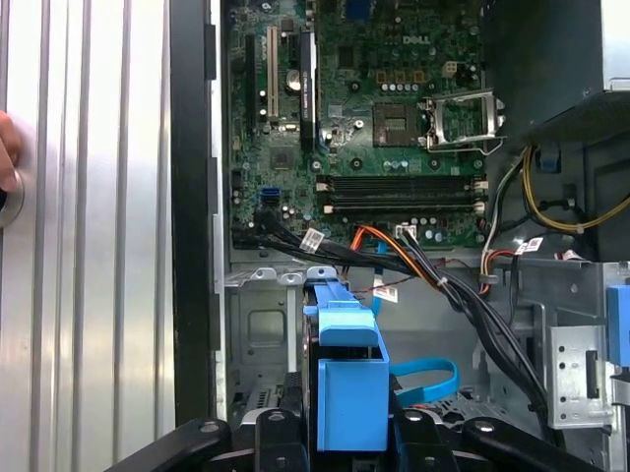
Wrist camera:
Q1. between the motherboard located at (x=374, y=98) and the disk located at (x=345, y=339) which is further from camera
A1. motherboard

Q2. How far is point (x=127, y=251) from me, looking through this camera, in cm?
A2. 38.4

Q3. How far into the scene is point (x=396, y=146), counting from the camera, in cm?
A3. 37.5

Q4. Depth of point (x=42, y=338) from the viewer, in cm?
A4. 38.0

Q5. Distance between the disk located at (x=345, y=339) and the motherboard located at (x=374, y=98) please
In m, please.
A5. 0.318

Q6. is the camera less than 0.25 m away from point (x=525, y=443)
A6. Yes

